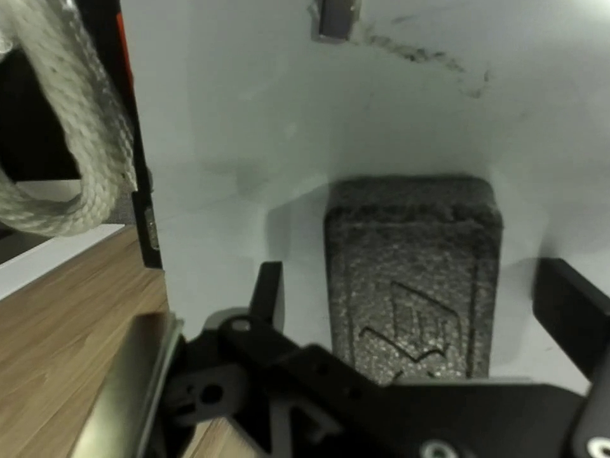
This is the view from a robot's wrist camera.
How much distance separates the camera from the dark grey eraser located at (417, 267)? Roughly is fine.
Around 13 centimeters

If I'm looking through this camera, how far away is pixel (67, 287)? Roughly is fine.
Around 92 centimeters

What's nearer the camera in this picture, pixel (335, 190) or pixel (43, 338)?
Pixel (335, 190)

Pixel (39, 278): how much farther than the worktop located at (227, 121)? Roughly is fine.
Around 80 centimeters

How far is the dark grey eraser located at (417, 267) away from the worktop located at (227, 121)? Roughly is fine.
Around 8 centimeters

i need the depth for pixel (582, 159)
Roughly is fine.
Around 14 centimeters

